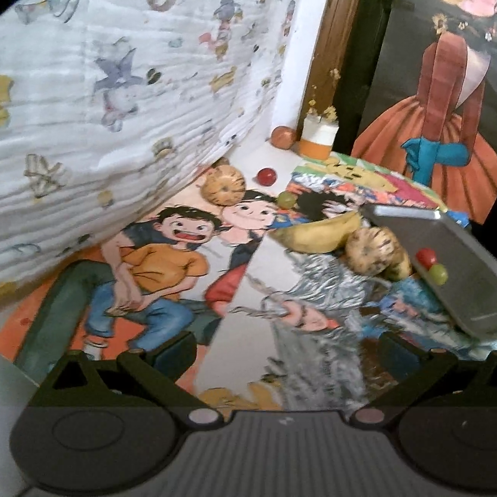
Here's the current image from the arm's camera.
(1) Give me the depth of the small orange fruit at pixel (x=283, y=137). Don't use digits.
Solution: twenty-five inches
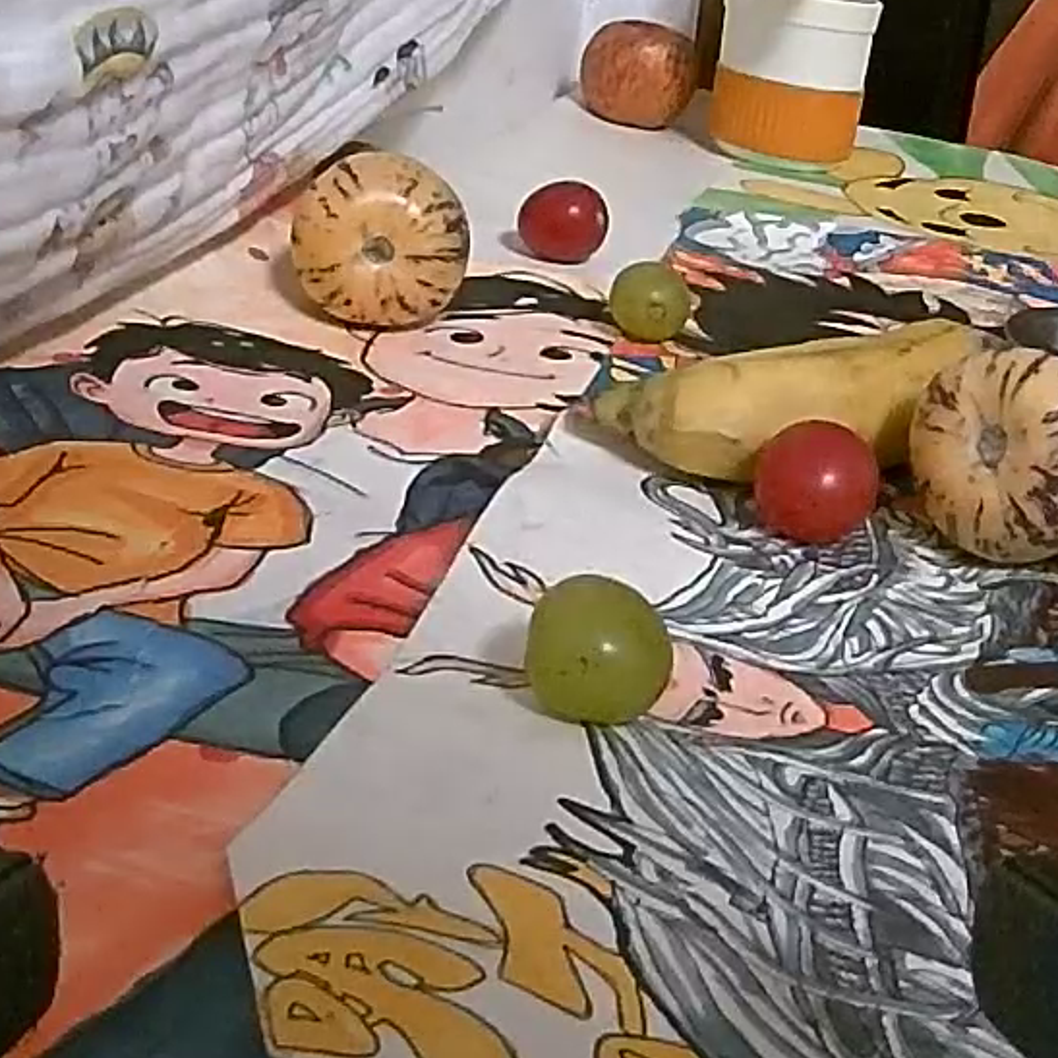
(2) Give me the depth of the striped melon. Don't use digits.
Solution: twelve inches
